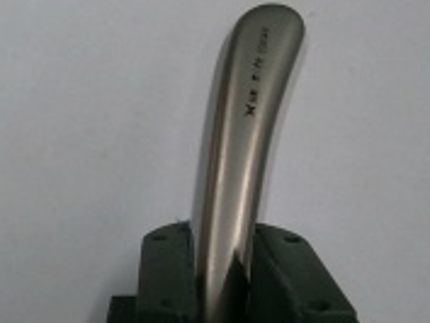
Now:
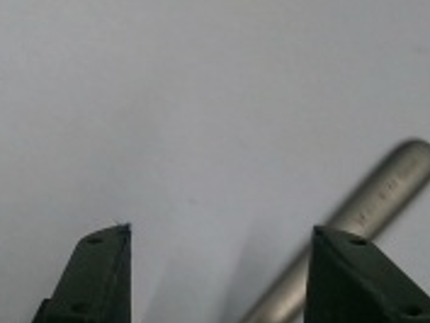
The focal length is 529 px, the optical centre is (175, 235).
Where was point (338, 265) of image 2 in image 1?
on the gripper
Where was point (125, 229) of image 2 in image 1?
on the gripper
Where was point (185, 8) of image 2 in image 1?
[378, 199]
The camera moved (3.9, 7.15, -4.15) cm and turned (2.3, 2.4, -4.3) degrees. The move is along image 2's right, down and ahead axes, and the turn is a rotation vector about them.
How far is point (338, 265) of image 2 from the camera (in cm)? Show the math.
In image 1: it moves with the camera, so can't triangulate
Depth by eye: about 8.5 cm
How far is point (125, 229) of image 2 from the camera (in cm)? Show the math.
In image 1: it moves with the camera, so can't triangulate
Depth by eye: about 10.0 cm
